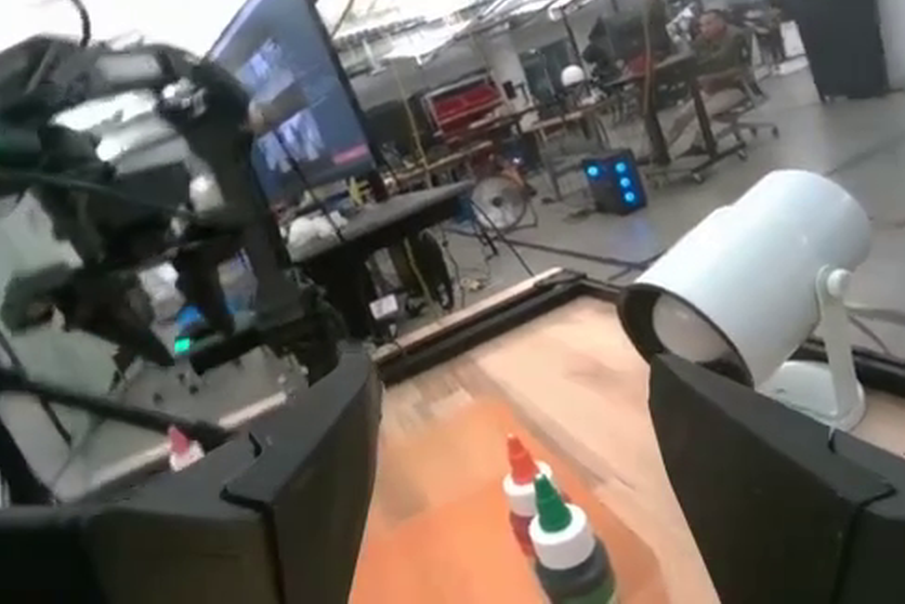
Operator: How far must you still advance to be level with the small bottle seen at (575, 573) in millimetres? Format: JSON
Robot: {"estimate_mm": 106}
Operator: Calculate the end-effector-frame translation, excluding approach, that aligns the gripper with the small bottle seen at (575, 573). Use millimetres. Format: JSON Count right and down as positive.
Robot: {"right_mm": 40, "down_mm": 161}
